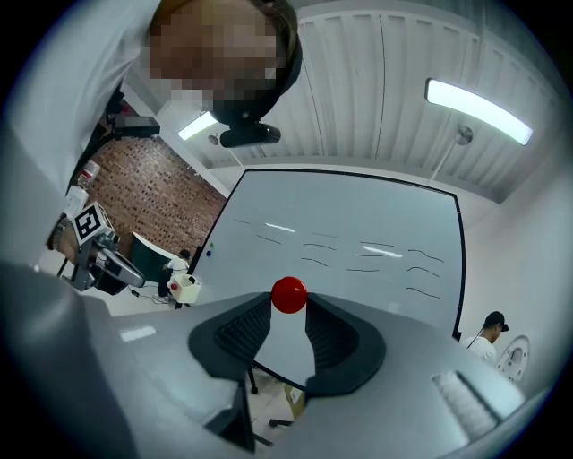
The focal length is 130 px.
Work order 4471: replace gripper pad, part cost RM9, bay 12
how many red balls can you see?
There is one red ball.
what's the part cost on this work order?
RM9
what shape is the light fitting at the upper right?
It's a long, narrow bar.
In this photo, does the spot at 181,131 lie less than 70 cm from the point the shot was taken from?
no
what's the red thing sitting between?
It's between the two black gripper fingertips.
